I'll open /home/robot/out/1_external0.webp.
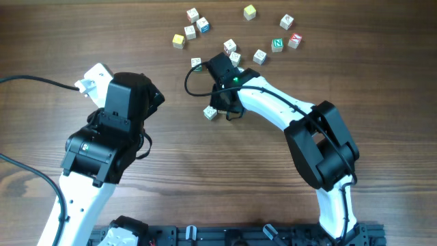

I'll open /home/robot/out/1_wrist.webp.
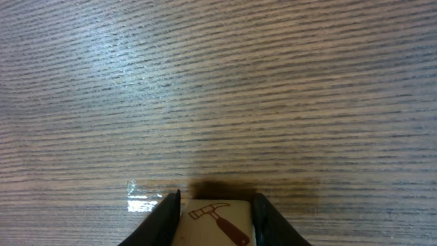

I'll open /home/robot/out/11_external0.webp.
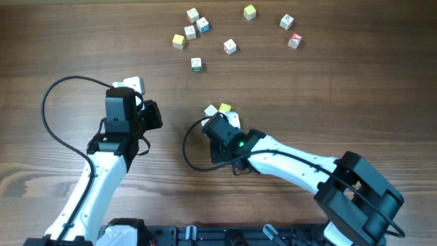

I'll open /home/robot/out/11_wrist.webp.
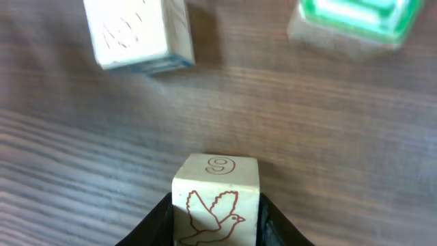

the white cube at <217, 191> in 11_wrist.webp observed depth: 76 millimeters.
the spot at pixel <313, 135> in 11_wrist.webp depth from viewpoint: 98 millimeters.
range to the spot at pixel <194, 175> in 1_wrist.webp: 103 millimeters.
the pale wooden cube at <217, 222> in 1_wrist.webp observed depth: 81 millimeters.
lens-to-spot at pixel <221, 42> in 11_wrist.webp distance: 101 millimeters.
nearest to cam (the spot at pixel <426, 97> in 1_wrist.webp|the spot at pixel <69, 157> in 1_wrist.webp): The spot at pixel <426, 97> in 1_wrist.webp.
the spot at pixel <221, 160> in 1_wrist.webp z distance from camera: 98 millimeters.
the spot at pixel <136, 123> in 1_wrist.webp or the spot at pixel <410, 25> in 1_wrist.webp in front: The spot at pixel <410, 25> in 1_wrist.webp.
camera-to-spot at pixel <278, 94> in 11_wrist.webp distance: 99 millimeters.
